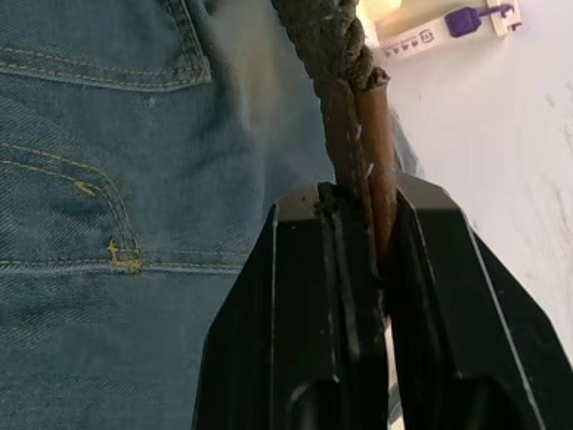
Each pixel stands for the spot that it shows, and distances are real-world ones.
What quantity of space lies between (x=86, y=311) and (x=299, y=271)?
0.167 metres

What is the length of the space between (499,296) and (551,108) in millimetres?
580

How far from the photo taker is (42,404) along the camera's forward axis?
0.195 meters

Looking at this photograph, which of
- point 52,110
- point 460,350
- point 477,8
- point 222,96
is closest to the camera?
point 460,350

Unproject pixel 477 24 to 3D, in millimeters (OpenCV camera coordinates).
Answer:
(187, -186, 539)

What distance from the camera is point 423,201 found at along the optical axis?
7.7cm

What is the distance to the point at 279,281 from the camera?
6.9 centimetres

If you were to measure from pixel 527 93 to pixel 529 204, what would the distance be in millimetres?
116

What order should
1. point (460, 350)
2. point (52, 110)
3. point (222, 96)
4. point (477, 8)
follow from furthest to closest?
point (477, 8), point (222, 96), point (52, 110), point (460, 350)

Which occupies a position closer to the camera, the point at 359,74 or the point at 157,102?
the point at 359,74

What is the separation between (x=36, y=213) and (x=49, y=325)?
3.8 centimetres

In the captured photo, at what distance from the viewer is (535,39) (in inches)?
22.85

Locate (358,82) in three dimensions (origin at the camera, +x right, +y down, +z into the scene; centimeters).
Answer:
(1.0, -1.8, 7.8)

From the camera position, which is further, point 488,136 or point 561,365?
point 488,136

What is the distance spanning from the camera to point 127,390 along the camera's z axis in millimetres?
231

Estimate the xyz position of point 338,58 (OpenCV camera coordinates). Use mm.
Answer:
(7, -22, 80)

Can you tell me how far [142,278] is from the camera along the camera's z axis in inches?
9.79

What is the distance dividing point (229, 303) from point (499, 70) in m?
0.595

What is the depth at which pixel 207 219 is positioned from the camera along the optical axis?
299mm

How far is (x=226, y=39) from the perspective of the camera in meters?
0.358

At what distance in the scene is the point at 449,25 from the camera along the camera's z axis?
1.785ft

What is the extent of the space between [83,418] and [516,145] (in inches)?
19.99
